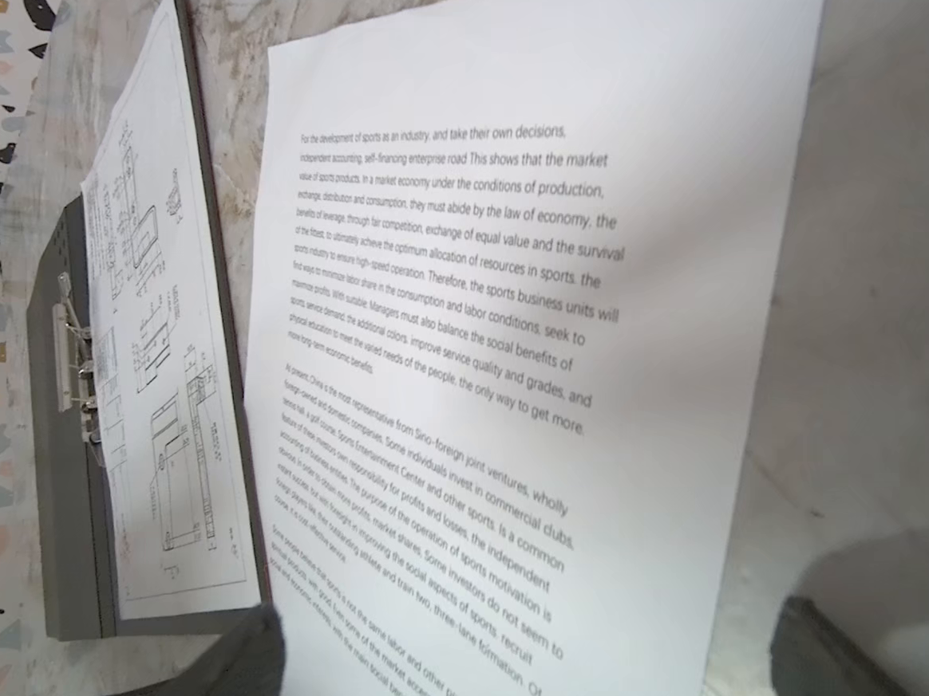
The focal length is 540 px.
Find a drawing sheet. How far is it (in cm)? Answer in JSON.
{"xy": [177, 485], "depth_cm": 28.4}
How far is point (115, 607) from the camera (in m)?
0.362
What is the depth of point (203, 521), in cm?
26.2
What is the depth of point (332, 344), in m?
0.191
